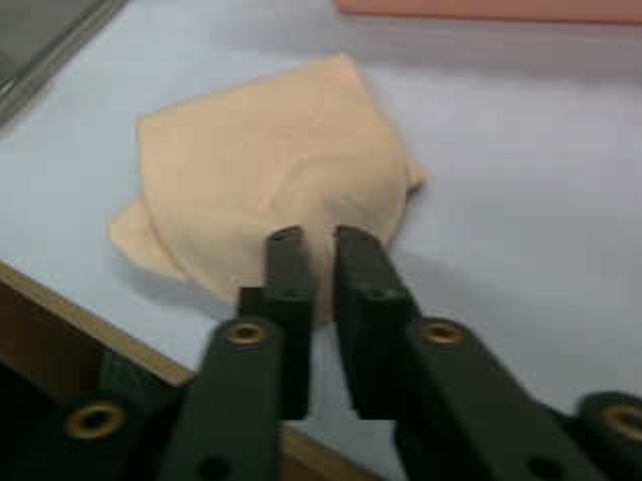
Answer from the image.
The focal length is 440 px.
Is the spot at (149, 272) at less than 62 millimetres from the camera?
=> nope
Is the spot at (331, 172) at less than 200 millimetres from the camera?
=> yep
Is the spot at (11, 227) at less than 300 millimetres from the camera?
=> yep
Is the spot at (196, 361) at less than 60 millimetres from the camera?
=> nope
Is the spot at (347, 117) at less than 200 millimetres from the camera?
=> yep
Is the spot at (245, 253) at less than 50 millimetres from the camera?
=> nope
